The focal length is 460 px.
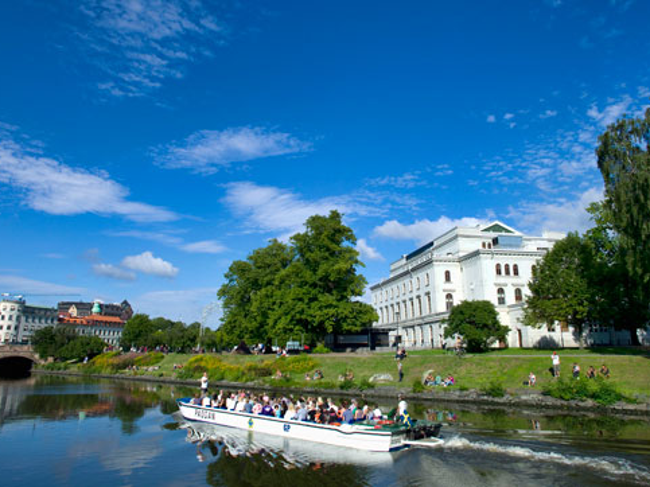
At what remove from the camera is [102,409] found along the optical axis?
1452 inches

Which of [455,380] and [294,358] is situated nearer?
[455,380]

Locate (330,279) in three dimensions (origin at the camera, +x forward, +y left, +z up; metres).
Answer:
(56.19, -0.68, -4.34)

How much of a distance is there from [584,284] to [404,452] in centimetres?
3539

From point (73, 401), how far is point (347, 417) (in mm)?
31184

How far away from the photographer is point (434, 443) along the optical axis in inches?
803

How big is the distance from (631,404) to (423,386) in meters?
14.8

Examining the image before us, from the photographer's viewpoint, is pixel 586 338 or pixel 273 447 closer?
pixel 273 447

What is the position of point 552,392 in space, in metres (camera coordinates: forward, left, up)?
(30.94, -15.42, -10.09)

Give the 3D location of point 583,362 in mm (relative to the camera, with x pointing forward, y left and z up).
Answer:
(35215, -19981, -9221)

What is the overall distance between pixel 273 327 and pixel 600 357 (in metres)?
35.7

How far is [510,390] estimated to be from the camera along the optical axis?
109ft

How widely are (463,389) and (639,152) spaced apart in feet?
72.4

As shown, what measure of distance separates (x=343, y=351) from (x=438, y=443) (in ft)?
132

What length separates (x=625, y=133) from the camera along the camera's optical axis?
114ft

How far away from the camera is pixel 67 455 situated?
21.9m

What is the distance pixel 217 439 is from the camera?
2486 cm

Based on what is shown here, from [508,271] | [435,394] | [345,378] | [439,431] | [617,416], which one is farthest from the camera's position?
[508,271]

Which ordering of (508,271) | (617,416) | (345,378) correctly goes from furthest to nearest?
(508,271)
(345,378)
(617,416)

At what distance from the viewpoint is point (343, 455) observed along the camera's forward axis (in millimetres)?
20198

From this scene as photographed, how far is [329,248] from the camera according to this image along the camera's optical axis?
5836 cm

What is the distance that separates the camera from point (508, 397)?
32.7 metres
